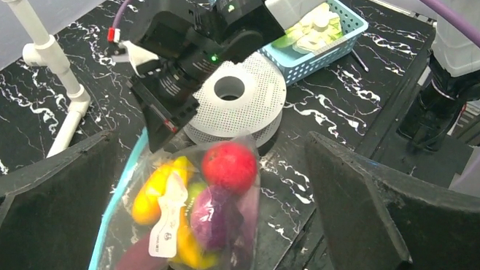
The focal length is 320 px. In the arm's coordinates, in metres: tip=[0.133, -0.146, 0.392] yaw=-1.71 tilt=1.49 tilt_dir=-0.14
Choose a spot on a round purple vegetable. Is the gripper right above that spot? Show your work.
Round purple vegetable: at (214, 238)
Spot straight below the gripper: (221, 253)
Error right in the picture ≈ -0.008 m
Error up in the picture ≈ 0.014 m
Picture right, in the arm's axes = (cos(yaw), sin(yaw)) = (cos(-1.71), sin(-1.71)) = (-0.139, -0.990)
Picture up, in the arm's axes = (-sin(yaw), cos(yaw)) = (0.990, -0.139)
Move = error right × picture right + error up × picture up = -0.008 × (-0.139, -0.990) + 0.014 × (0.990, -0.139) = (0.015, 0.006) m
Goal = tip + move = (0.133, -0.146) + (0.015, 0.006) = (0.148, -0.140) m
Distance to move = √(0.015² + 0.006²) = 0.016 m
Lined up (within 0.02 m)? 0.016 < 0.02, so yes
